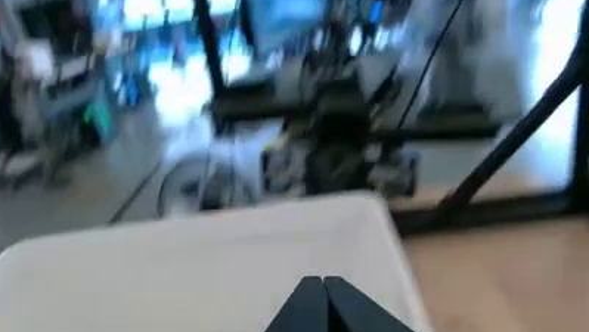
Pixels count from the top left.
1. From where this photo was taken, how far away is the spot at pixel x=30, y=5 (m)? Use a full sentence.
The distance between the lens and the spot at pixel x=30, y=5 is 3.852 meters.
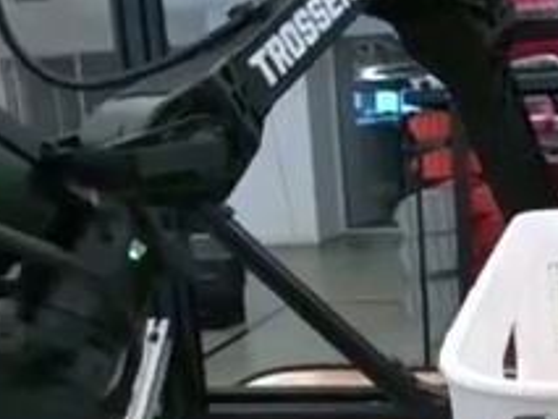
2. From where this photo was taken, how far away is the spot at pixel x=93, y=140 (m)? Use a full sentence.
The distance between the lens and the spot at pixel x=93, y=140 is 0.404 meters.
